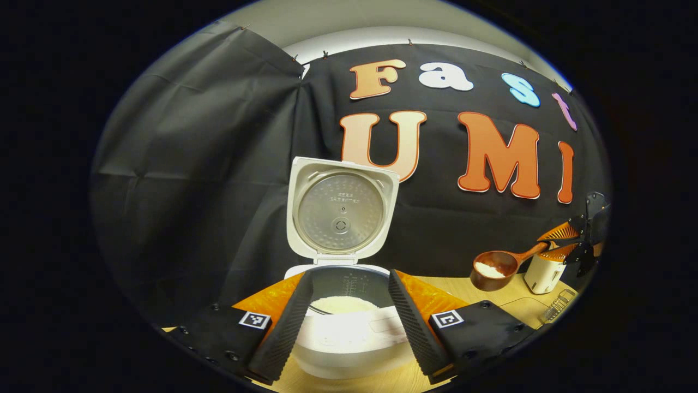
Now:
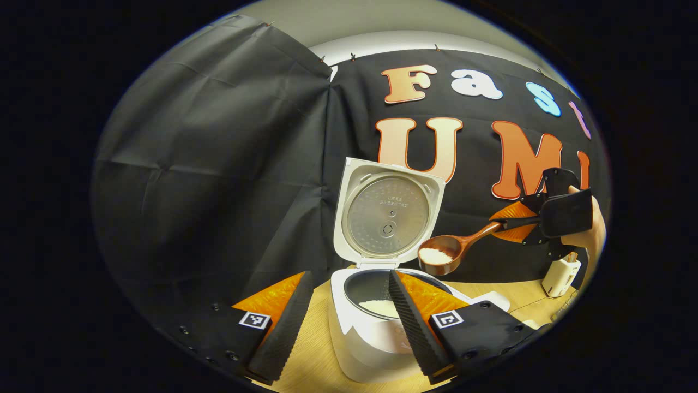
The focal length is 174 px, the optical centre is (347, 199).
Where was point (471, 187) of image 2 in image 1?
[436, 180]
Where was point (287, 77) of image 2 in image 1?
[255, 78]
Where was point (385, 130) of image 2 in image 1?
[348, 126]
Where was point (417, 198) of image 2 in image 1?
[370, 193]
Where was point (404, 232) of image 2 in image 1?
[358, 228]
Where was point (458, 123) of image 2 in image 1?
[421, 116]
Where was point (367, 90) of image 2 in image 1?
[335, 87]
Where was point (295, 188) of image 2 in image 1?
[262, 187]
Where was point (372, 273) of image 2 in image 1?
[328, 269]
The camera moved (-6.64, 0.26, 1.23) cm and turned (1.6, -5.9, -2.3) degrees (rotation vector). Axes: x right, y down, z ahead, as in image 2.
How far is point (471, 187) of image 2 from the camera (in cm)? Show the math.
In image 1: (436, 180)
Lens distortion: too large to triangulate
Depth: about 47.0 cm
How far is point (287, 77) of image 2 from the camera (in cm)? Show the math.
In image 1: (255, 78)
Lens distortion: too large to triangulate
Depth: about 59.9 cm
